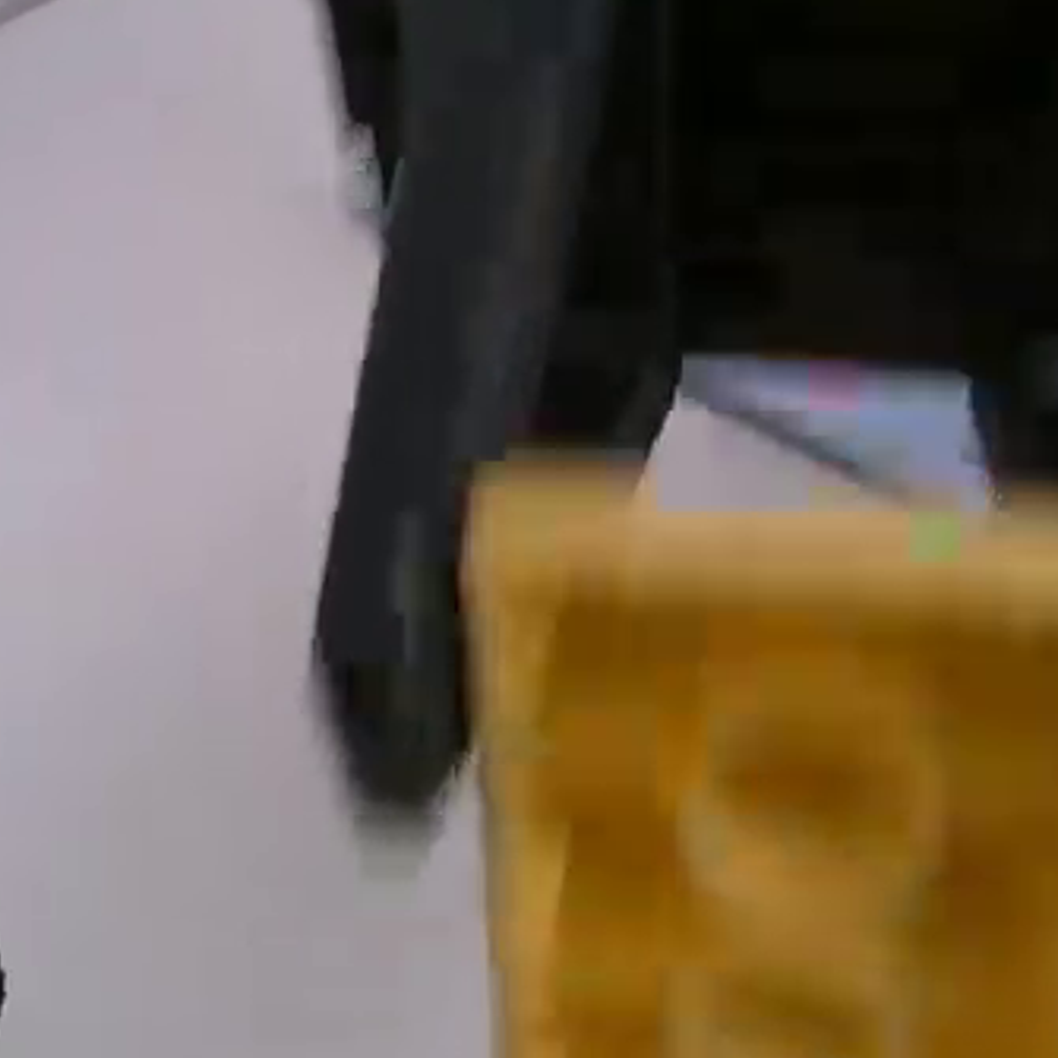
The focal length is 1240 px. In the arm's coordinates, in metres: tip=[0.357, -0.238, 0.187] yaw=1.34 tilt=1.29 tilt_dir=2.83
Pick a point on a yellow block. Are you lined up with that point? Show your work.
Yellow block: pixel (829, 873)
Spot straight below the gripper: below the image
Gap right in the image ≈ 0.002 m
Gap up in the image ≈ -0.017 m (measured in the arm's xy plane; from this camera angle, the point appears above the landing spot)
Image right, in the arm's axes = (cos(yaw), sin(yaw)) = (cos(1.34), sin(1.34)) = (0.229, 0.973)
Image up, in the arm's axes = (-sin(yaw), cos(yaw)) = (-0.973, 0.229)
Move = gap right * image right + gap up * image up = 0.002 * (0.229, 0.973) + (-0.017) * (-0.973, 0.229) = (0.017, -0.002) m
Target = tip + move = (0.357, -0.238) + (0.017, -0.002) = (0.374, -0.240) m
Distance to move = sqrt(0.017^2 + (-0.002)^2) = 0.017 m
Lined up (within 0.02 m)? 0.017 < 0.02, so yes
